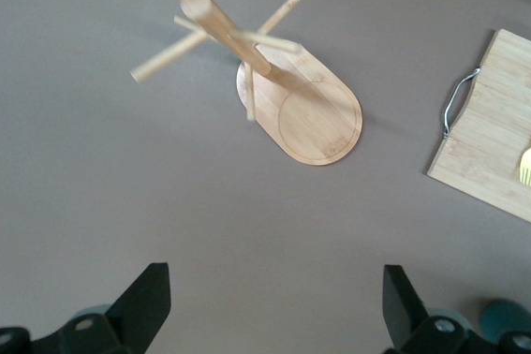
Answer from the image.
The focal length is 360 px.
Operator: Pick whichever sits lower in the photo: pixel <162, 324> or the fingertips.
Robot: pixel <162, 324>
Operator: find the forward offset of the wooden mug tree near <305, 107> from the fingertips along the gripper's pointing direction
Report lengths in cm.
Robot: 40.5 centimeters
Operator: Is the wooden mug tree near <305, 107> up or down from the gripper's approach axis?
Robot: up
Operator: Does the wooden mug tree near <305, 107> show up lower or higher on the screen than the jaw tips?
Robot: higher
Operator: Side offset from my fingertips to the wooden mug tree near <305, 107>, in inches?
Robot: right by 0.8 inches
